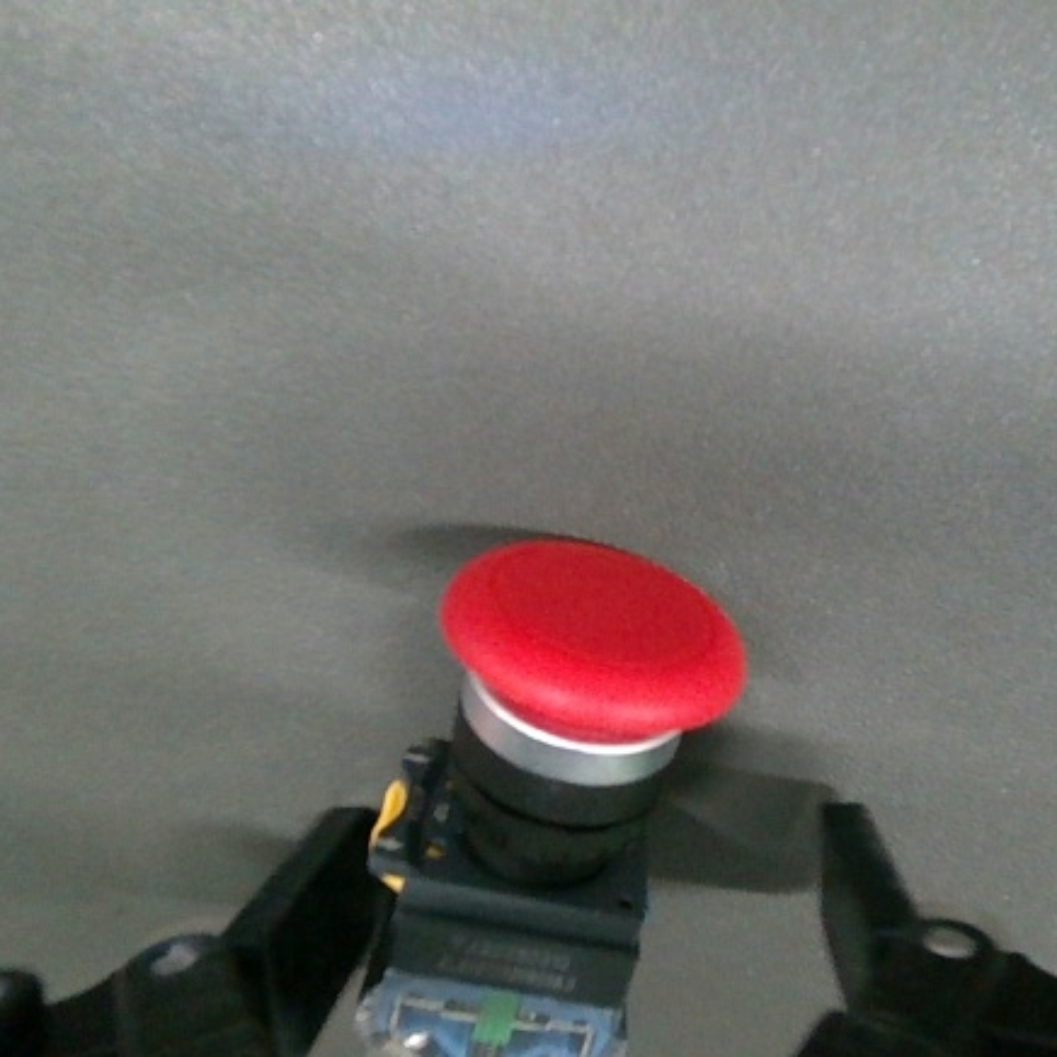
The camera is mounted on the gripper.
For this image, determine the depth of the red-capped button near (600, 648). 11.0 cm.
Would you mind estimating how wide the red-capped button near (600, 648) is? 3.7 cm.
